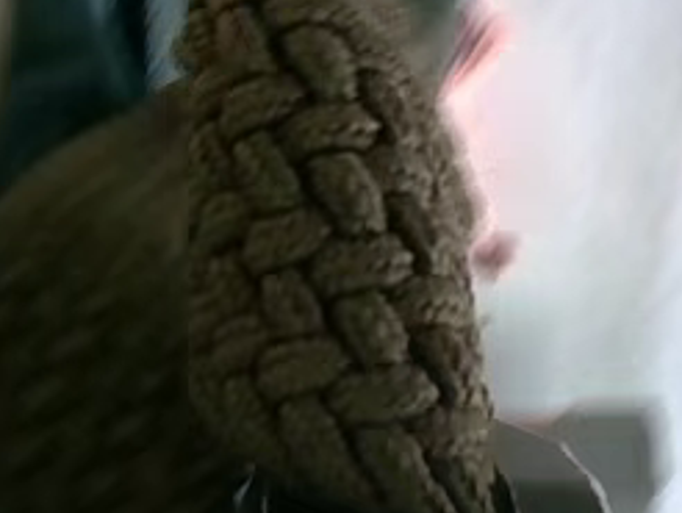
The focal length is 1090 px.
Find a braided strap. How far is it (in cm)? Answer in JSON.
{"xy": [331, 317], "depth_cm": 7.1}
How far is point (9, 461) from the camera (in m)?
0.09
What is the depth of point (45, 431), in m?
0.09
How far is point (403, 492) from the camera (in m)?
0.07
